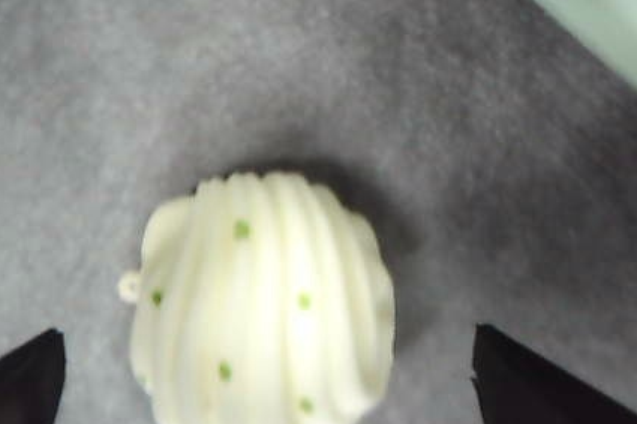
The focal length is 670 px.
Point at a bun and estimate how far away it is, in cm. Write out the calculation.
Position in the image: (266, 333)
Edges: (129, 340), (394, 300)
Size in pixels = √((394 - 129)² + (340 - 300)²) = 268 px
True size ≈ 5.2 cm
Distance = focal length × true size / size in pixels = 670 × 5.2 / 268 = 13.0 cm
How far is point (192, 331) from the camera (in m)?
0.123
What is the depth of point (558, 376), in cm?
10.0
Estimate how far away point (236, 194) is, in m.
0.129
